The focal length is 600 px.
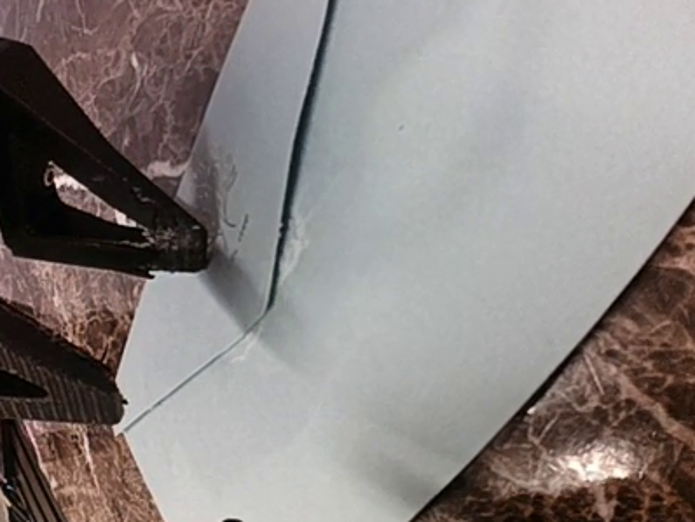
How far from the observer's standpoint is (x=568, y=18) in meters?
0.08

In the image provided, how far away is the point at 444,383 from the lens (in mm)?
101

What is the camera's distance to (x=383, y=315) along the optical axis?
111 millimetres

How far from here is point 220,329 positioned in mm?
151

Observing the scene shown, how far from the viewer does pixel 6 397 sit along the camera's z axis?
4.48 inches

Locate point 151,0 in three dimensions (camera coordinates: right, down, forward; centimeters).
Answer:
(-6.6, -8.6, 18.0)

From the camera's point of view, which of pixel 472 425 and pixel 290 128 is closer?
pixel 472 425

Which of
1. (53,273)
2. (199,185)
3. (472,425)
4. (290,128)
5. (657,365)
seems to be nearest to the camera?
(657,365)

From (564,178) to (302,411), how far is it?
0.08 m

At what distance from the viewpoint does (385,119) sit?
0.354 ft

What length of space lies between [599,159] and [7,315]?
106 millimetres

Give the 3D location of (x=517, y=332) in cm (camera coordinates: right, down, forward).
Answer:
(2.6, 1.1, 9.0)

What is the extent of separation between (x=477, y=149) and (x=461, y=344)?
0.03m

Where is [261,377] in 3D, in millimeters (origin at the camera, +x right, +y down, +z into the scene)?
(-21, 28, 140)

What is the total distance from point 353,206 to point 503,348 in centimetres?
4.1

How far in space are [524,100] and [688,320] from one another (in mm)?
41

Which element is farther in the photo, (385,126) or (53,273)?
(53,273)

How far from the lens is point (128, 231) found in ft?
0.50

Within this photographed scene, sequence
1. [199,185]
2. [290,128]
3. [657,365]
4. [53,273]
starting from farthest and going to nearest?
[53,273] > [199,185] > [290,128] > [657,365]

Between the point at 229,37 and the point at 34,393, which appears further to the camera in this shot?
the point at 229,37

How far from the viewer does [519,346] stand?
0.09 metres

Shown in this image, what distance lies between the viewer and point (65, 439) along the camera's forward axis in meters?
0.28
